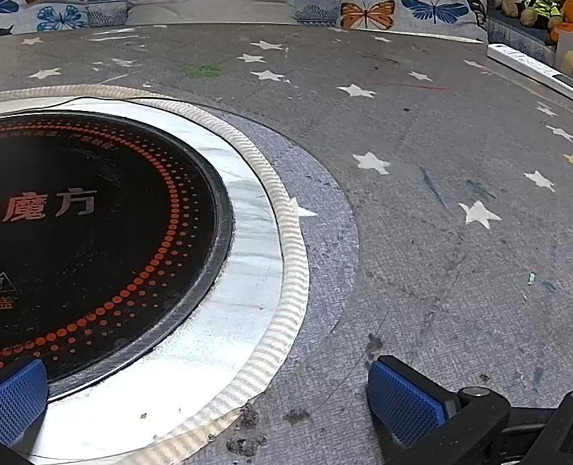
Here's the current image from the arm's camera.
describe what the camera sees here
A round black plate with red dots sits on a pale round mat on a gray star-patterned surface, with blue gripper pads at the bottom and butterfly-print fabric at the back.

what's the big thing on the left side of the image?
round black induction plate

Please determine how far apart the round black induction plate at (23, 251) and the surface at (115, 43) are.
About 0.305 meters.

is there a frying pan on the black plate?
No, no pan visible on it.

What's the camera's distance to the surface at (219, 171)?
About 0.265 meters.

